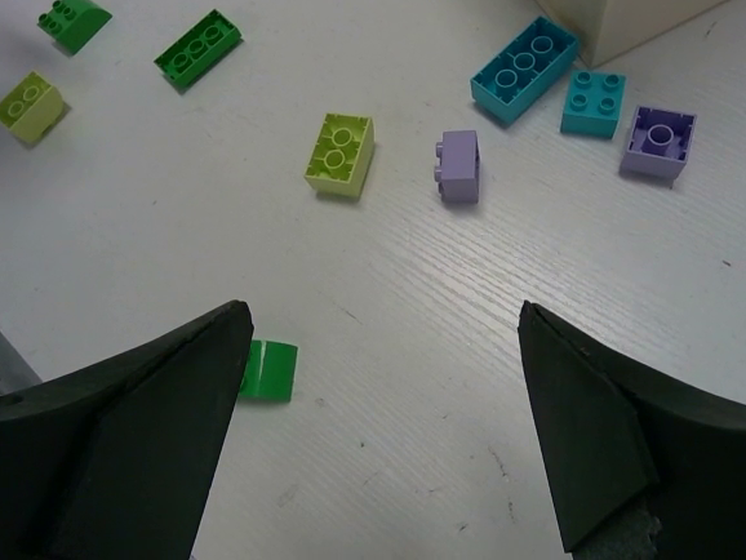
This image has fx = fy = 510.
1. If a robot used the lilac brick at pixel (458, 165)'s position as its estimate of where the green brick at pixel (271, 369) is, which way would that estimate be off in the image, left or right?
Right
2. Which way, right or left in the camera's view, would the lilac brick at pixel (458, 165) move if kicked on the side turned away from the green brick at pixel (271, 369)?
Left
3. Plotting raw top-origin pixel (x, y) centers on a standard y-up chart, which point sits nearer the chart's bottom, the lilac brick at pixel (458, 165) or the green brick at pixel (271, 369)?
The lilac brick
